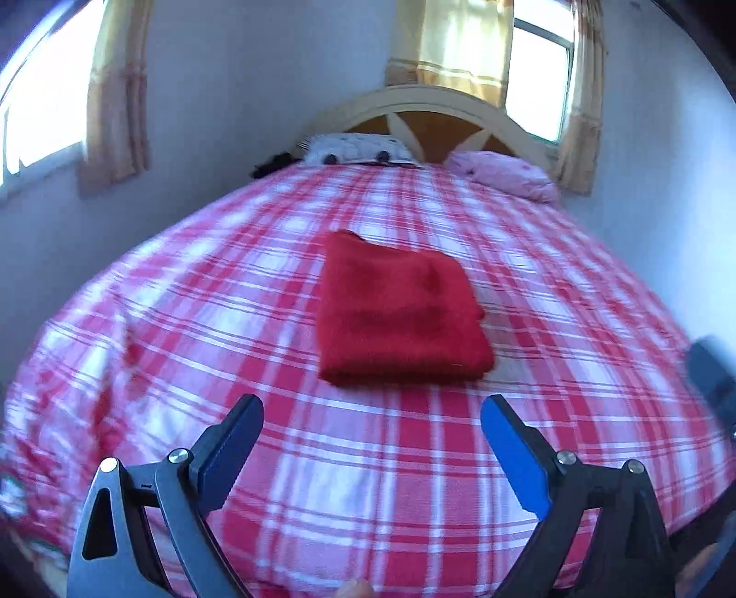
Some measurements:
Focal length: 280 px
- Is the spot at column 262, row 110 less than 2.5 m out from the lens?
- yep
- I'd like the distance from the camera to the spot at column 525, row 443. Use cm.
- I'd say 7.3 cm.
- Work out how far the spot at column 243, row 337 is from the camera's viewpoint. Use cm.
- I'd estimate 31.4 cm.
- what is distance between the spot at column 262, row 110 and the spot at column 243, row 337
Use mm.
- Best guess: 1997 mm.
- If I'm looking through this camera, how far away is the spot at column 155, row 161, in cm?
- Estimated at 96.4 cm.
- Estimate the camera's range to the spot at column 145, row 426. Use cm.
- Its depth is about 19.9 cm.
